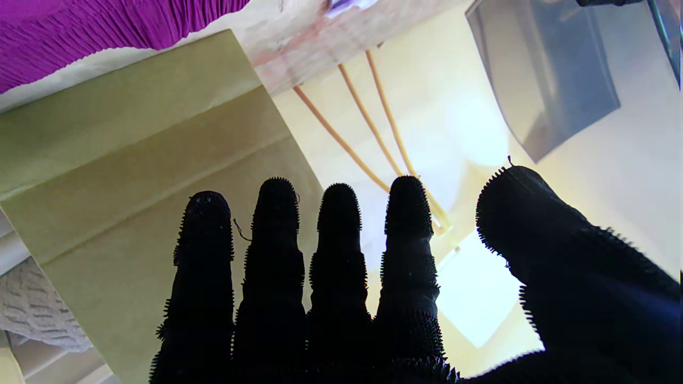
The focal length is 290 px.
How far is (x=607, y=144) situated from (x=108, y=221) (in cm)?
103.0

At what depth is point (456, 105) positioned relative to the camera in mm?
624

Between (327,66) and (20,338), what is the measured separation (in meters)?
0.59

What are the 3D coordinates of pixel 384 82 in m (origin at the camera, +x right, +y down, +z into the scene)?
(0.095, -0.224, 0.579)

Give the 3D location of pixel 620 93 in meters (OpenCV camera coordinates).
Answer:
(0.736, -0.265, 0.746)

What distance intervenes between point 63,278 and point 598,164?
3.354 feet

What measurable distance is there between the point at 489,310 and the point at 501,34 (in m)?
0.58

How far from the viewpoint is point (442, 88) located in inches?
24.13

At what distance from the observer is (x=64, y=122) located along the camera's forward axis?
21.1cm

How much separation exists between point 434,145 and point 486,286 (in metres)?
0.30

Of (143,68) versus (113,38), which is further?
(143,68)

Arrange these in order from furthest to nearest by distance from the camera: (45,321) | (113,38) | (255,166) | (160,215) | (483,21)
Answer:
(483,21) > (45,321) > (255,166) > (160,215) > (113,38)

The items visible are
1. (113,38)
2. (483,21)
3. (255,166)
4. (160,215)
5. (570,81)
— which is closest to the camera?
(113,38)

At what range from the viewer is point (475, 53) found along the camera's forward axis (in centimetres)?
62.8

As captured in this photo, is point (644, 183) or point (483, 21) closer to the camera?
point (483, 21)

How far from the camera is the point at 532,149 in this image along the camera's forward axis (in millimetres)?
689

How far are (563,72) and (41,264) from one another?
0.96 m

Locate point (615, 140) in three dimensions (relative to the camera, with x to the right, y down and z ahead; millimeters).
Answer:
(728, -144, 752)

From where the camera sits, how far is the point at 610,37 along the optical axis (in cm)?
71.7

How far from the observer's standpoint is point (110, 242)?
8.33 inches

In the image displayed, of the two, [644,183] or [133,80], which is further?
[644,183]

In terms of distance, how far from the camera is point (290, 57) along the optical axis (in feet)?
1.27

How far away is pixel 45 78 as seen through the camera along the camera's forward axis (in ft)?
0.63
